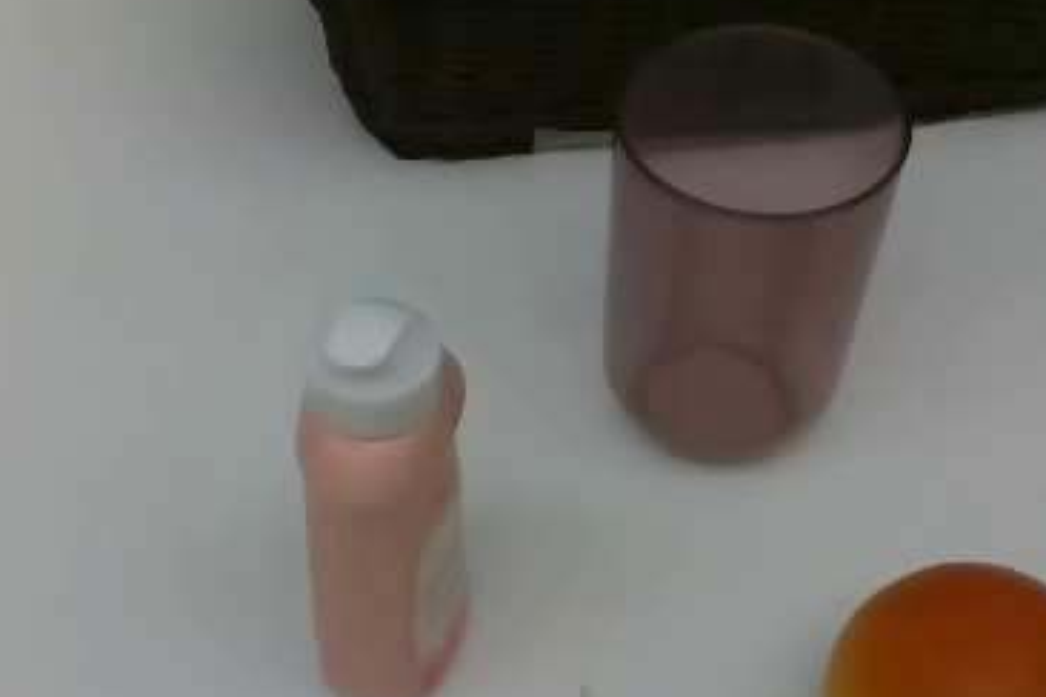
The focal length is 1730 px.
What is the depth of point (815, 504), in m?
0.460
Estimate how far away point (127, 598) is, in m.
0.436
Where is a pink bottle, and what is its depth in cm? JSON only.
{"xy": [384, 387], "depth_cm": 33.1}
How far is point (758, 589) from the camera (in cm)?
44.3
